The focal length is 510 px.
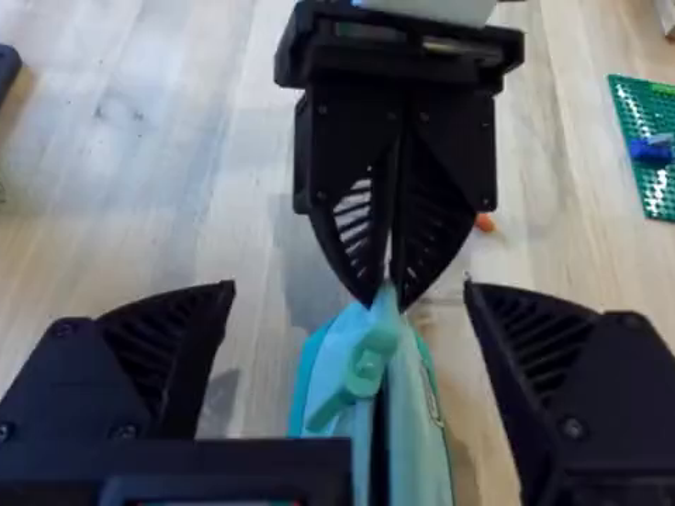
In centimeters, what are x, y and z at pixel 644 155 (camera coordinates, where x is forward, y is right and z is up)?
(42.4, 25.6, 8.2)

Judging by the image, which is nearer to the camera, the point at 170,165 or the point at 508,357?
the point at 508,357

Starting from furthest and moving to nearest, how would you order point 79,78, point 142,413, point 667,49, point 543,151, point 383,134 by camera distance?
point 667,49 → point 543,151 → point 79,78 → point 383,134 → point 142,413

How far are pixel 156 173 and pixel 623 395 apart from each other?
0.312m

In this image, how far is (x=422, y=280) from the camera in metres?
0.234

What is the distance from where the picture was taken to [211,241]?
333 mm

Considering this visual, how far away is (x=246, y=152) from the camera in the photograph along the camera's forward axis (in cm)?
37.1

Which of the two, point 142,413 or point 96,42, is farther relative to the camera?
point 96,42

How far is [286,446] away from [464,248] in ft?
0.929

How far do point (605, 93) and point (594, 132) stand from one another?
0.057 m

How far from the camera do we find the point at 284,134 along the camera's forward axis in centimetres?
38.4

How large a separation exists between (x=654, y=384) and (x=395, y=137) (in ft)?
0.449

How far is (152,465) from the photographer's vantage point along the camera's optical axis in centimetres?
9.9

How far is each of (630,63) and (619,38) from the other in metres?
0.036

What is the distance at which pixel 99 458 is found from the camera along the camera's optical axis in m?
0.102

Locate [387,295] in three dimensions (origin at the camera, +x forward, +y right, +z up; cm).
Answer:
(23.3, 2.3, -1.9)

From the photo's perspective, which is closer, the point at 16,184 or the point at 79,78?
the point at 16,184

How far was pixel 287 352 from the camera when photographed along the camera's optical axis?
306 mm

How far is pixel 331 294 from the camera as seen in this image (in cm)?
32.8

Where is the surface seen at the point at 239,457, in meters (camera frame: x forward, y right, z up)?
(0.098, -0.018, -0.039)

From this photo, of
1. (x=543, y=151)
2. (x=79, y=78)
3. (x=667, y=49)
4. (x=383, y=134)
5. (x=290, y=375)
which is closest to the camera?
(x=383, y=134)

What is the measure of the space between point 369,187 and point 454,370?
0.477 ft

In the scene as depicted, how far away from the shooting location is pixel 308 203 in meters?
0.208
